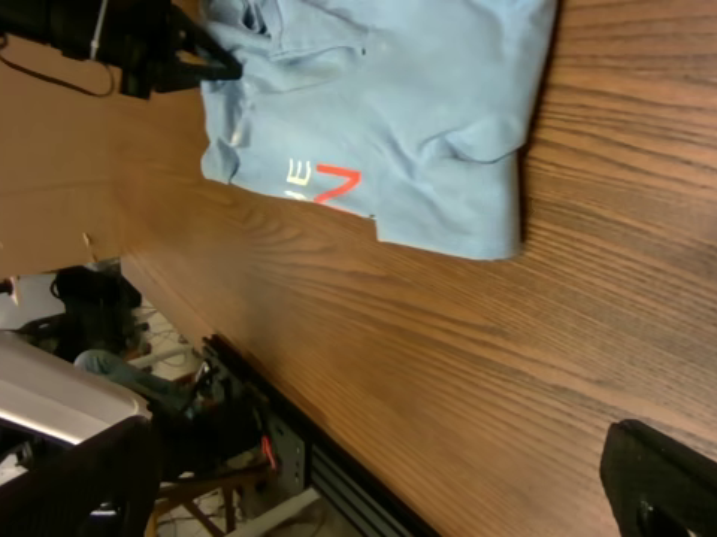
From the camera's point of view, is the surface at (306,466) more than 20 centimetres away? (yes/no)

Yes

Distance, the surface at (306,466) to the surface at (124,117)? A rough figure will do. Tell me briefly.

Approximately 62 centimetres.

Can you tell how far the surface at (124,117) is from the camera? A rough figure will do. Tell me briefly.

Roughly 79 centimetres.

